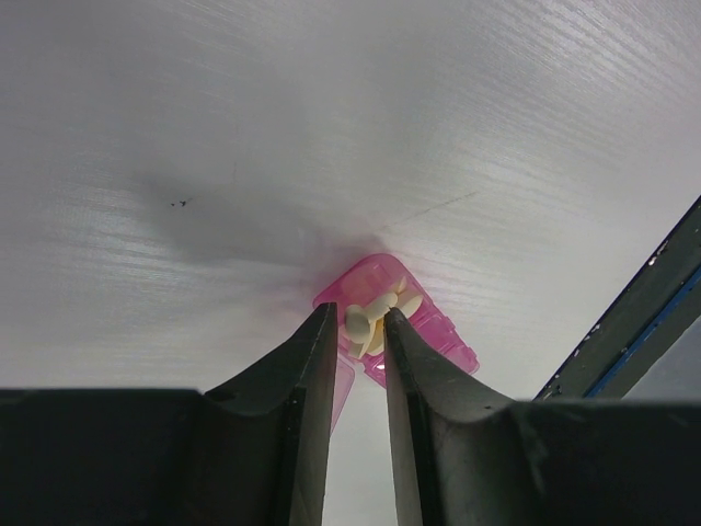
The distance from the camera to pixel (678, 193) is 233 millimetres.
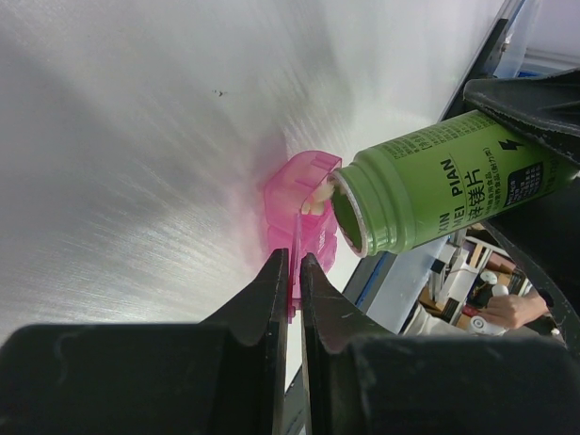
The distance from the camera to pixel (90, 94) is 94 millimetres.
